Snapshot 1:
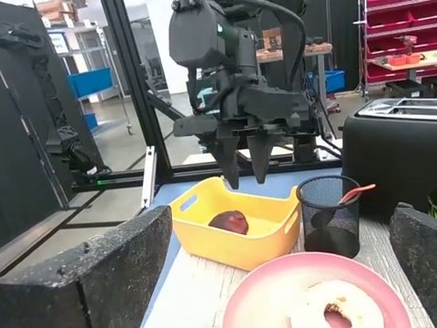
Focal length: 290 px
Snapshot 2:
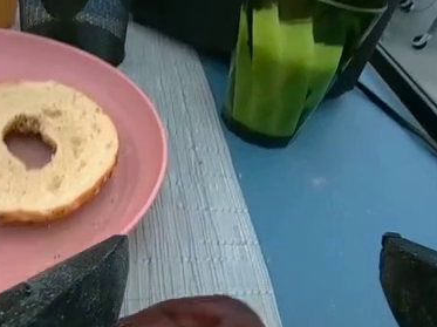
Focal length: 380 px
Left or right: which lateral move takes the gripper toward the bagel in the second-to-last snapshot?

right

